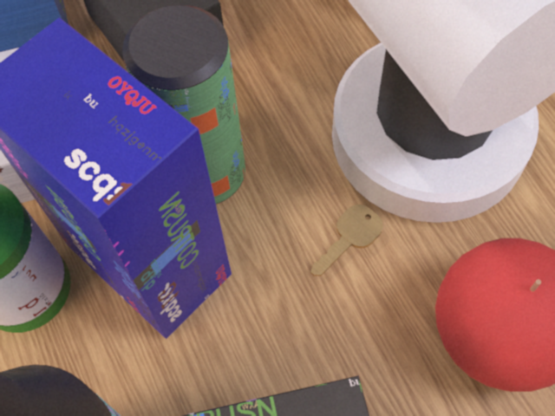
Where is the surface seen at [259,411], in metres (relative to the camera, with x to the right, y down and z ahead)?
(-0.008, 0.088, 0.320)

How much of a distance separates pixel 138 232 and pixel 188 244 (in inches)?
2.11

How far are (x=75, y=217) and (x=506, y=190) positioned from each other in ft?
0.860

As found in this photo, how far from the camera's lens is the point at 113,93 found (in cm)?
31.6

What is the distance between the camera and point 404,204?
17.65 inches

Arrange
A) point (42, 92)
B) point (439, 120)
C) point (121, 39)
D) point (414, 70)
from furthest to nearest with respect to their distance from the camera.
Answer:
point (121, 39)
point (439, 120)
point (414, 70)
point (42, 92)

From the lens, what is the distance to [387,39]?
37.0 centimetres

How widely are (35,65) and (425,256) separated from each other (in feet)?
0.833

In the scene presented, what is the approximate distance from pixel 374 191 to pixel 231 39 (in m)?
0.166

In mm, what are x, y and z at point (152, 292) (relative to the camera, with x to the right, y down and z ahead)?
(-64, 43, 377)

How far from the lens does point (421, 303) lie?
0.442m

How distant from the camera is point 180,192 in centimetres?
33.2

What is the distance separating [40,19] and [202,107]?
19.2 cm

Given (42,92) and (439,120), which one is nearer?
(42,92)

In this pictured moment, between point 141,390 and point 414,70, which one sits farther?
point 141,390

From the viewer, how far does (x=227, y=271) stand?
0.445 meters

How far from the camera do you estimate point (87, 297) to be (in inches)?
17.73

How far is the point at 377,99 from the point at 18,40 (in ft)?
0.825

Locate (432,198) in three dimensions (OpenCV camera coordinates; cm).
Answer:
(9.1, -0.6, 43.7)

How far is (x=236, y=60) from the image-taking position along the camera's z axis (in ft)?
1.730

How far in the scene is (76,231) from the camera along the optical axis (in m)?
0.375

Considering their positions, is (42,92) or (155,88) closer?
(42,92)

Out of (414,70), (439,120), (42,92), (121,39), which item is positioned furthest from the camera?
(121,39)
